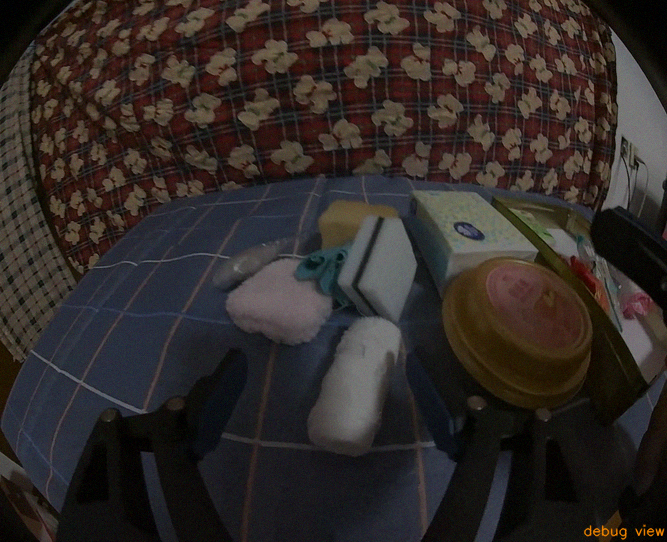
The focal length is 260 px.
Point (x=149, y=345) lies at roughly 7 inches from the camera.
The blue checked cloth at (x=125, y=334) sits 7 inches from the camera.
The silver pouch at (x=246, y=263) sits 8 inches from the camera.
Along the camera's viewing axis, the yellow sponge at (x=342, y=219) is 8 inches out.
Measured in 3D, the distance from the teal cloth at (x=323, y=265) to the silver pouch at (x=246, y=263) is 3 inches.
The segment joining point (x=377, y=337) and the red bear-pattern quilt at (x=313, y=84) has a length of 16 inches.
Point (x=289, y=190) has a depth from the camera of 17 inches.
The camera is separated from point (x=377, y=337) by 5 inches.
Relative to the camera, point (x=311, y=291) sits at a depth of 7 inches.
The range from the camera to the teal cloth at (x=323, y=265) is 6 inches.
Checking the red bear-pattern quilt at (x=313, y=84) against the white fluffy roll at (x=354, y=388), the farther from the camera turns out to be the red bear-pattern quilt.
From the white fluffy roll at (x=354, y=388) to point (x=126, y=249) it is 16 inches.
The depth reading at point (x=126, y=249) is 13 inches.
